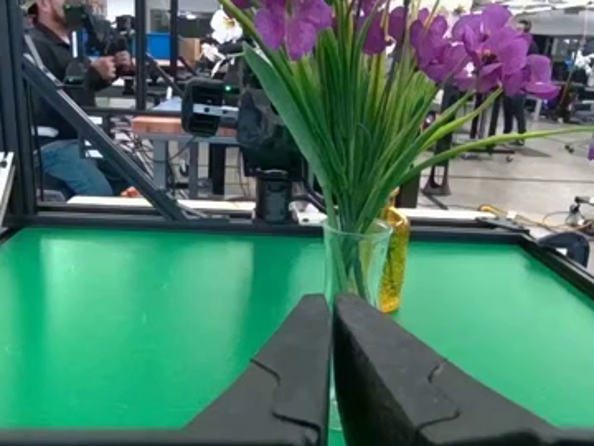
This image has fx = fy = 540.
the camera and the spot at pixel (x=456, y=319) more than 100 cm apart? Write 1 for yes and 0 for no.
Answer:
0
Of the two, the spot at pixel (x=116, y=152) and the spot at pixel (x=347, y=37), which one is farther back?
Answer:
the spot at pixel (x=116, y=152)
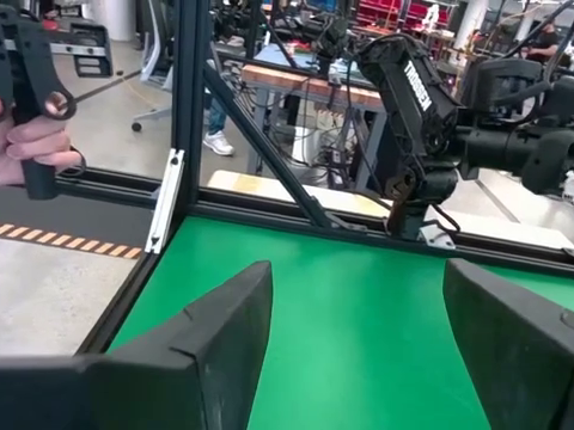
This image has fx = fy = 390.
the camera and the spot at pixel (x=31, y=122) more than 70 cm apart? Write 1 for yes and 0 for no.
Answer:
0
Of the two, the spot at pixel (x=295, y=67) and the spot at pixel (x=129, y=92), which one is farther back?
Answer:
the spot at pixel (x=129, y=92)
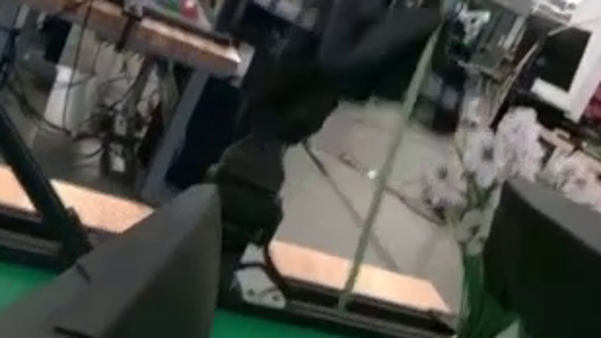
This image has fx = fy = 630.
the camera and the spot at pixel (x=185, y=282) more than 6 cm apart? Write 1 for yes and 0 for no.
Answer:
1
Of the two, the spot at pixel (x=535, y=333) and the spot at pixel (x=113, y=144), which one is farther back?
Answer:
the spot at pixel (x=113, y=144)
